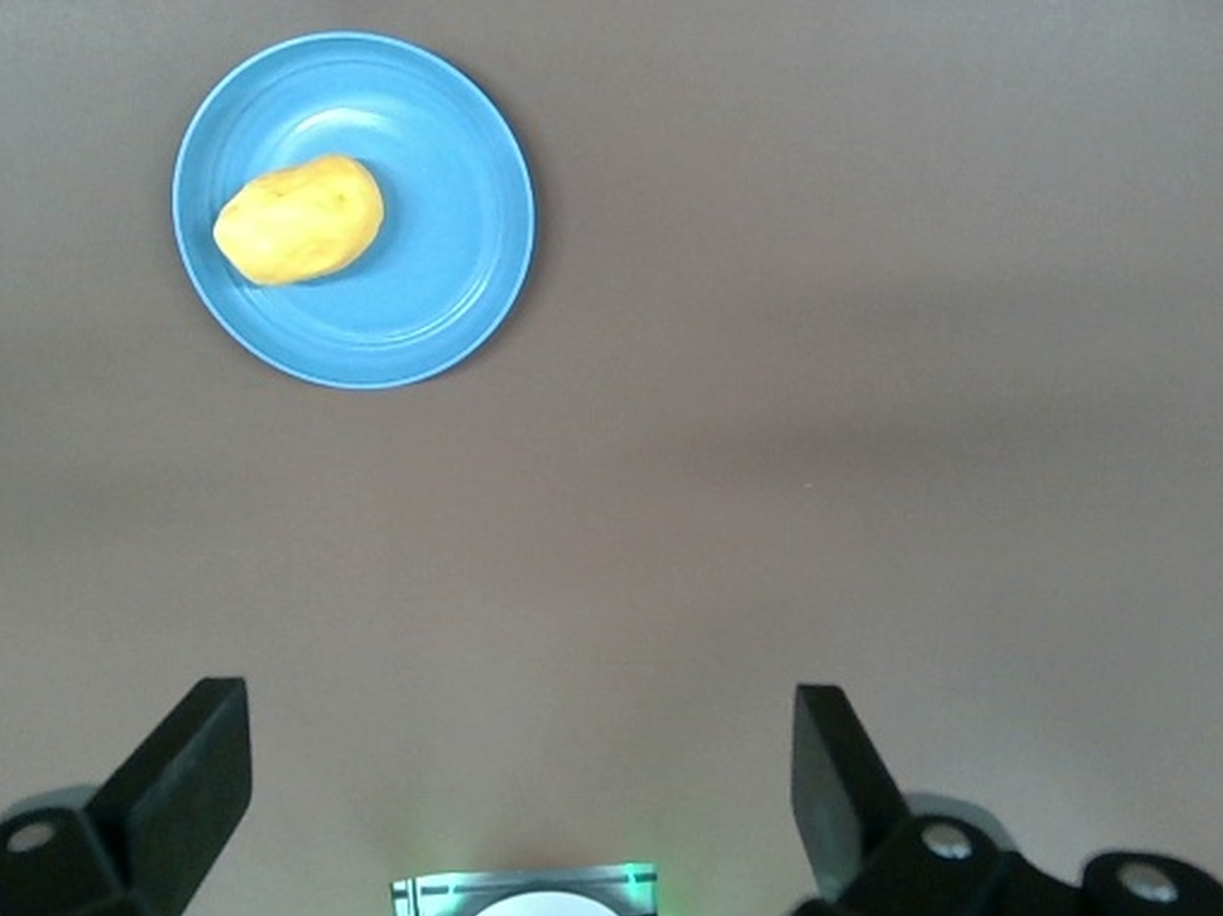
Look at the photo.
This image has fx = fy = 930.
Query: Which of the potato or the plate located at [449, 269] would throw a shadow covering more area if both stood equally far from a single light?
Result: the plate
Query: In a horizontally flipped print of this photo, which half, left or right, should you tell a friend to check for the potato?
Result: right
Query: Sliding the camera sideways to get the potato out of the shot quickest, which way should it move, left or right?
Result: right
